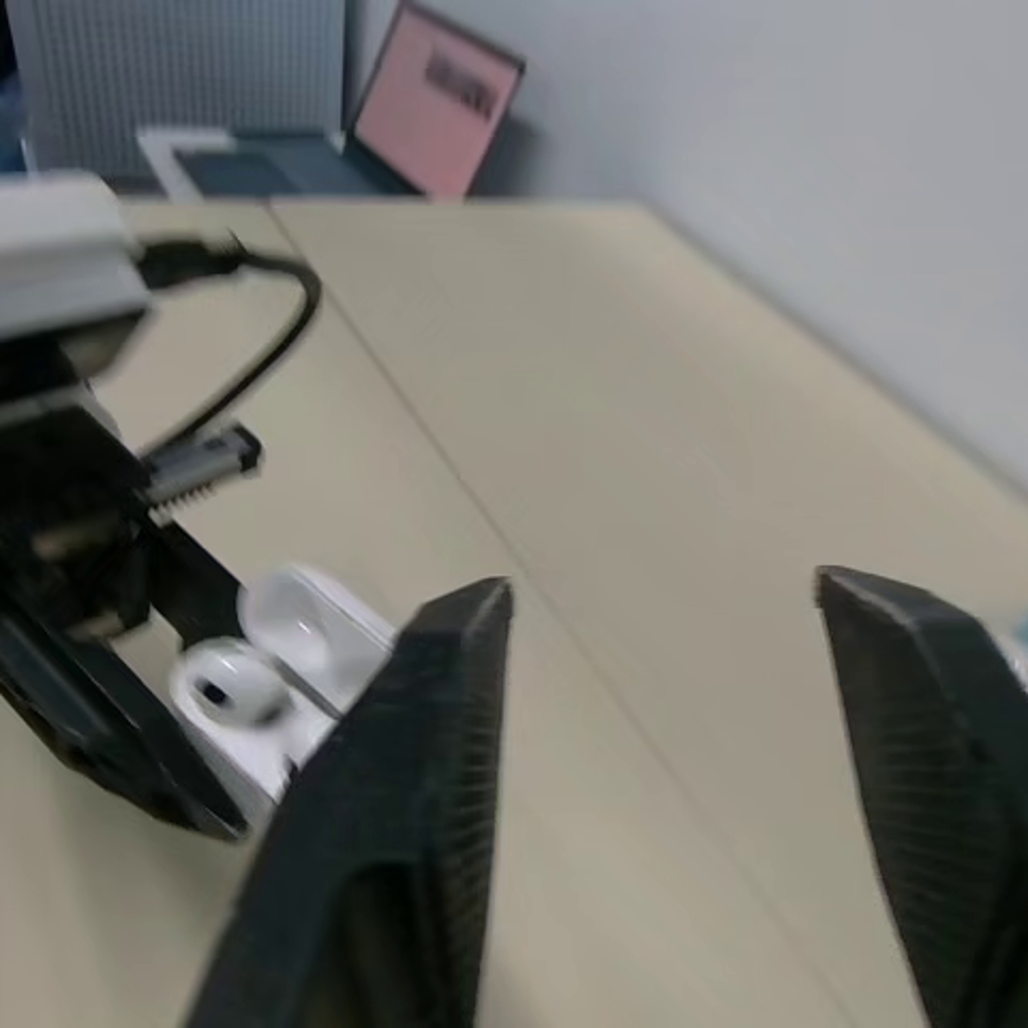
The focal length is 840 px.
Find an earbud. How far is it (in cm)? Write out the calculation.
Position in the image: (238, 686)
Opposite edges: (198, 646), (272, 720)
Apparent size = √((272 − 198)² + (720 − 646)²) = 105 px
True size ≈ 2.3 cm
Depth = focal length × true size ÷ apparent size = 840 × 2.3 ÷ 105 = 18.4 cm
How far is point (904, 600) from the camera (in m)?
0.084
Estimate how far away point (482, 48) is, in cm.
98.1
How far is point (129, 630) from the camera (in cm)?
22.2
